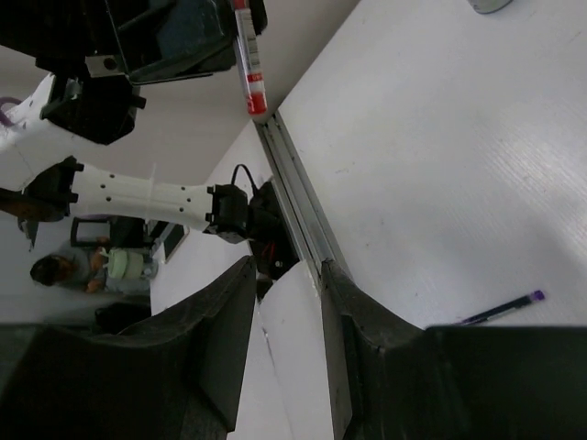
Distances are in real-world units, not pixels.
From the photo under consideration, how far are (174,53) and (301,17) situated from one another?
62.1cm

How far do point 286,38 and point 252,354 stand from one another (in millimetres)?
620

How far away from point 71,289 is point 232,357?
8.964ft

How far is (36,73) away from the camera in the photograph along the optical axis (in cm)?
59.6

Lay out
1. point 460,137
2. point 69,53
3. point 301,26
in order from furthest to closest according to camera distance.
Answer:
point 301,26
point 460,137
point 69,53

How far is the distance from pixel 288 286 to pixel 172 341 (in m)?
0.573

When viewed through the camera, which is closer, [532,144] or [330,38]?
[532,144]

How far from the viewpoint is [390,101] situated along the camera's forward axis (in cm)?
55.1

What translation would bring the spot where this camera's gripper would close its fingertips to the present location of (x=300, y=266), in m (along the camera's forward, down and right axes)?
(0.462, 0.064, 0.004)

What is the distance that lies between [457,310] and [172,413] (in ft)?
1.321

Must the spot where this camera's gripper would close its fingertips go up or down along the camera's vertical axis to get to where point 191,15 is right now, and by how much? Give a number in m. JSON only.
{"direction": "up", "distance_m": 0.101}

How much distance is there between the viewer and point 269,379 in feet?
2.024

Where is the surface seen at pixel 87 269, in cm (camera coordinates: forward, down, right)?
(233.9, 33.9, -140.2)

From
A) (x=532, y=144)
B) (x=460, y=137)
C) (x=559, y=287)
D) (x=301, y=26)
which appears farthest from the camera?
(x=301, y=26)

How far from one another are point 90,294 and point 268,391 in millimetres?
2307

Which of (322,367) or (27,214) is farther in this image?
(322,367)

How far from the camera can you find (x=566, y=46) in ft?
1.259

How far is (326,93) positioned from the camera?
670 millimetres

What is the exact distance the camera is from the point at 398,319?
82 millimetres

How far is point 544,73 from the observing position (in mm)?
394

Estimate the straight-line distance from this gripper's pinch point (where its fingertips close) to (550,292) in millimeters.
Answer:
320

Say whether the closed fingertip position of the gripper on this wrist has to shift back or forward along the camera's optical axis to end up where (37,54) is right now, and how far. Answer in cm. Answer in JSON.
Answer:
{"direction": "forward", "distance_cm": 9.6}

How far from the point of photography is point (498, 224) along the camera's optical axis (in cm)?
39.5

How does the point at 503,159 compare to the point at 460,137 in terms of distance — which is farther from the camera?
the point at 460,137

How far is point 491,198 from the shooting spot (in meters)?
0.407

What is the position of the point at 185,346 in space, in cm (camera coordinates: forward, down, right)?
(6.8, 2.5, -2.2)

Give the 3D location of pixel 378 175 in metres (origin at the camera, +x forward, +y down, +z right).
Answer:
(0.536, -0.062, 0.114)
